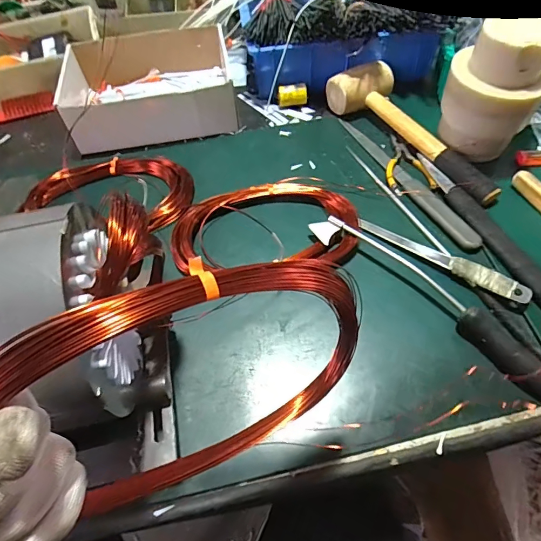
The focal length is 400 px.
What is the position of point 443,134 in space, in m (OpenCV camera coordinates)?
(0.234, -0.184, 0.547)

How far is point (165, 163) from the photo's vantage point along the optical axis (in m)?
0.542

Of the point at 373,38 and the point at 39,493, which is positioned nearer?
the point at 39,493

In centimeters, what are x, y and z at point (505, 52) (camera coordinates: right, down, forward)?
(25.4, -23.5, 43.5)

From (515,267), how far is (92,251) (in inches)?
16.29

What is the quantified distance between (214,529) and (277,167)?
2.890ft

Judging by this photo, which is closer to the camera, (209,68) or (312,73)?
(312,73)

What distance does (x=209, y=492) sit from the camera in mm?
335

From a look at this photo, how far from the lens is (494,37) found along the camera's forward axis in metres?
0.439

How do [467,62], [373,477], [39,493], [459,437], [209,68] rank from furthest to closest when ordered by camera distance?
1. [209,68]
2. [373,477]
3. [467,62]
4. [459,437]
5. [39,493]

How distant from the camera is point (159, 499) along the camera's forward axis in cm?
33.6

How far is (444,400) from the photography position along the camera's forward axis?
0.370m

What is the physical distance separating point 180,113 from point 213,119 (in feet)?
0.163

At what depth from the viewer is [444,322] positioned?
1.354 feet

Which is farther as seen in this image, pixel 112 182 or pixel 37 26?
pixel 37 26

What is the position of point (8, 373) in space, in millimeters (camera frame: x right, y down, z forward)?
(-98, 39, 151)

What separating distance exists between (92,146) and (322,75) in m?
0.372

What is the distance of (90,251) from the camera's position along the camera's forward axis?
0.271 metres

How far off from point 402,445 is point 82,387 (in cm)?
26.6

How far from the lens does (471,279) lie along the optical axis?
0.425m

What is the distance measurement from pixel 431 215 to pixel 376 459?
0.288 meters

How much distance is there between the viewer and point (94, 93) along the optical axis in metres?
0.679

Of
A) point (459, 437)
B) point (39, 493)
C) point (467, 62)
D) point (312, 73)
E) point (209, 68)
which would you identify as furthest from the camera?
point (209, 68)
